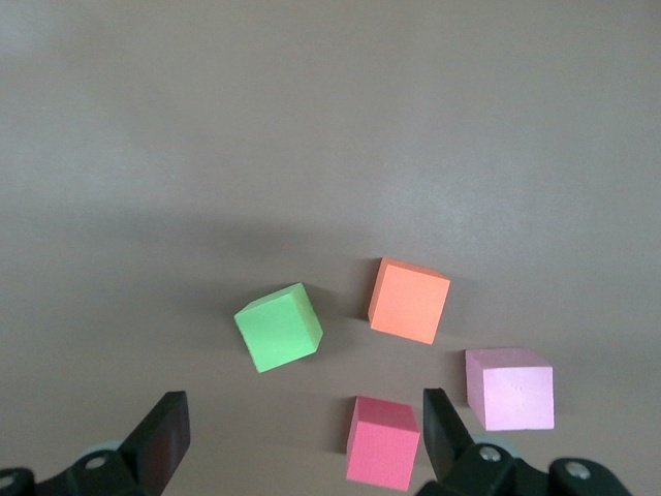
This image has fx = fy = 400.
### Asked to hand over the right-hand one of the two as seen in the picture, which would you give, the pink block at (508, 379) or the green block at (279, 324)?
the pink block

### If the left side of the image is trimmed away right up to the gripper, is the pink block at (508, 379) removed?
no

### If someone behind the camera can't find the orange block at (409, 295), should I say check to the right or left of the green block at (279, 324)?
right

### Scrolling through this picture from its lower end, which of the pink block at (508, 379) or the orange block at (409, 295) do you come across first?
the pink block

